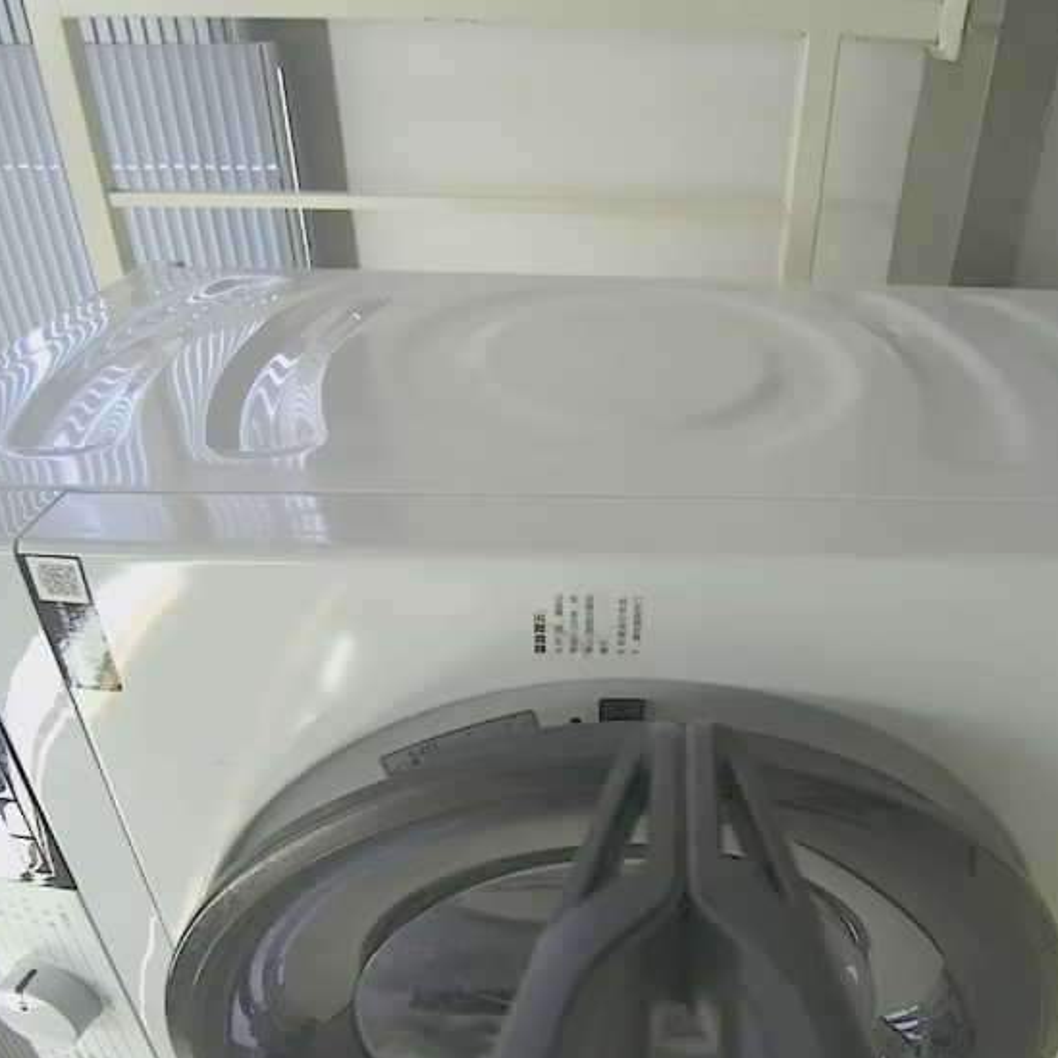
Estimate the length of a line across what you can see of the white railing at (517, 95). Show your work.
True span ~ 75.4 cm
Edges: (45, 95), (833, 95)
Apparent span = 833 - 45 = 788 px
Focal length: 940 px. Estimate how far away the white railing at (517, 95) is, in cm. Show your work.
Distance = focal length * true span / apparent span = 940 * 75.4 / 788 = 89.9 cm
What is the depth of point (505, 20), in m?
0.868
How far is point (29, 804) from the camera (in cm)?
41.7
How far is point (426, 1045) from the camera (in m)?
0.503
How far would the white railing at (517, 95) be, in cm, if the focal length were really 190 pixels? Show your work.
Distance = focal length * true span / apparent span = 190 * 75.4 / 788 = 18.2 cm
